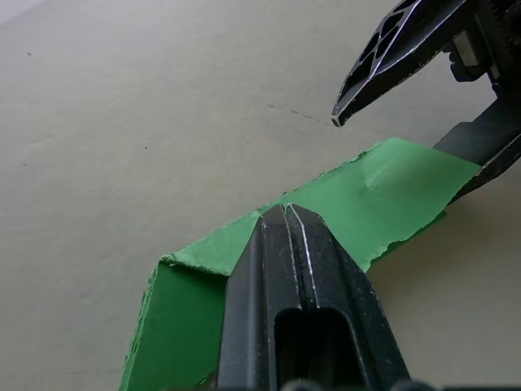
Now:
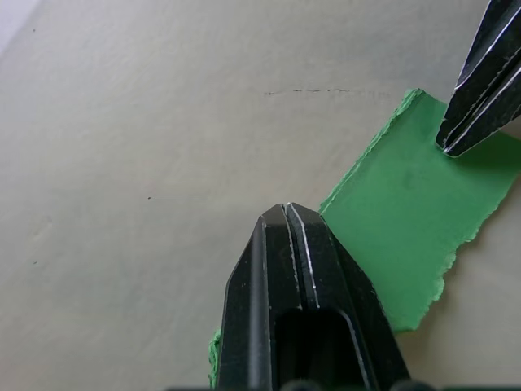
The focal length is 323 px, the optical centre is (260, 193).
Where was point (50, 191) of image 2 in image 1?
[65, 119]
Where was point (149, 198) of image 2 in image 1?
[145, 151]
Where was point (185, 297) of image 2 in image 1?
[148, 231]
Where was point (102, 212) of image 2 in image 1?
[103, 148]
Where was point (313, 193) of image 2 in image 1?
[276, 189]
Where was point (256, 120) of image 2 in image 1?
[251, 124]
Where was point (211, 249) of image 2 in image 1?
[182, 203]
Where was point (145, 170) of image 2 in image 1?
[150, 129]
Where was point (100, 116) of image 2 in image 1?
[127, 79]
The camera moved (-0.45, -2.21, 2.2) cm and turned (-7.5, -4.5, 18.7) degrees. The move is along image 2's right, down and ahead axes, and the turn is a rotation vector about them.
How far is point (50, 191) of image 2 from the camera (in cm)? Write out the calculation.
Same point in image 1: (65, 119)
Lens distortion: small
Corrected for the turn = (65, 119) rotated by (7.5, 4.5, -18.7) degrees = (74, 140)
Disparity in y = 140 - 191 = -51 px
Pixels from centre = 140 - 193 = -53 px
Depth = (focal length * move down - pixels from centre * move ahead) / disparity = (323 * (-2.21) - (-53) * 2.2) / (-51) = (-713.83 - (-116.6)) / (-51) = -597.23 / (-51) = 11.7 cm
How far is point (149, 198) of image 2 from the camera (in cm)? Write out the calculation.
Same point in image 1: (145, 151)
Lens distortion: small
Corrected for the turn = (145, 151) rotated by (7.5, 4.5, -18.7) degrees = (157, 145)
Disparity in y = 145 - 198 = -53 px
Pixels from centre = 145 - 193 = -48 px
Depth = (focal length * move down - pixels from centre * move ahead) / disparity = (323 * (-2.21) - (-48) * 2.2) / (-53) = (-713.83 - (-105.6)) / (-53) = -608.23 / (-53) = 11.5 cm
